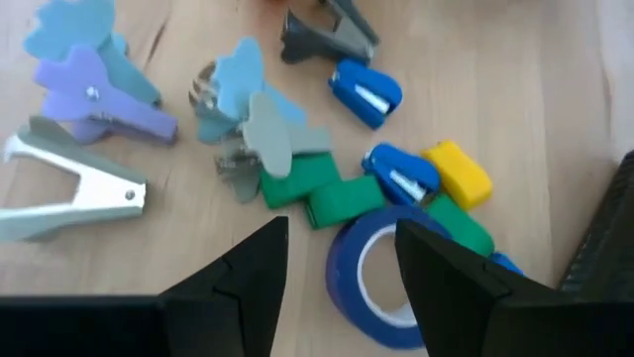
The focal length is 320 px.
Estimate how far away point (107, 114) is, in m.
0.132
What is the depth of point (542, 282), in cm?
17.7
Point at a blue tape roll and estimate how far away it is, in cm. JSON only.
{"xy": [390, 327], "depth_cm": 13.6}
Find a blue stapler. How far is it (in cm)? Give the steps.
Location: (408, 177)
Endpoints: (378, 145), (423, 196)
Size in pixels = √((423 − 378)² + (196 − 145)²) = 68 px
Physical size ≈ 3.5 cm
Distance from the camera = focal length × physical size / size in pixels = 320 × 3.5 / 68 = 16.5 cm
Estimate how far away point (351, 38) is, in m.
0.177
